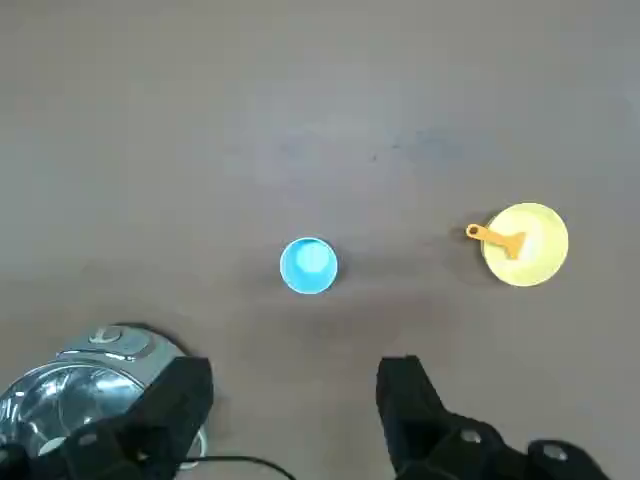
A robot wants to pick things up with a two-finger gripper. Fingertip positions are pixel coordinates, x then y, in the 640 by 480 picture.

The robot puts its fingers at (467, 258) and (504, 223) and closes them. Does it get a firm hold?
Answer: Yes

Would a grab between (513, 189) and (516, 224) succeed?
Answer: Yes

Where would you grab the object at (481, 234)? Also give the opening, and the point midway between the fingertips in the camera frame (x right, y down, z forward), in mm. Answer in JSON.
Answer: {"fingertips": [[499, 285], [517, 231]], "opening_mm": 85, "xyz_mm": [277, 22, 576]}

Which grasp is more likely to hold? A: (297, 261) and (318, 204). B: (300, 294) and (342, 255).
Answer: B

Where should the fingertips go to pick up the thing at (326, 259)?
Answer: [[282, 249], [339, 267]]

